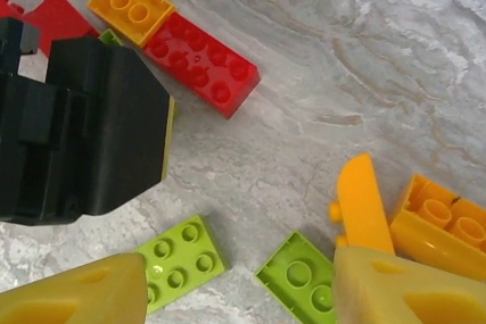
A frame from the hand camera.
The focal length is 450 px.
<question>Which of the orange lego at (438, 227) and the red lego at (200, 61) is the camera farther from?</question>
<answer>red lego</answer>
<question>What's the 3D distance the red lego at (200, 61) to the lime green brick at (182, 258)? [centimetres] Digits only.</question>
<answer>10.6</answer>
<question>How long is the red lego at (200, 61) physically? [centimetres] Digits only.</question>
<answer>6.6</answer>
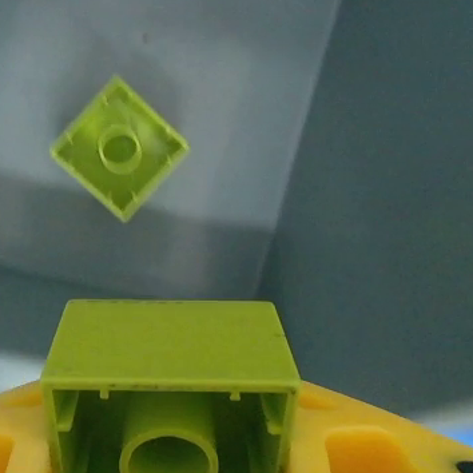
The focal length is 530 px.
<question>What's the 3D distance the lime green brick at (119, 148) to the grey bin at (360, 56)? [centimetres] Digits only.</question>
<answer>8.1</answer>
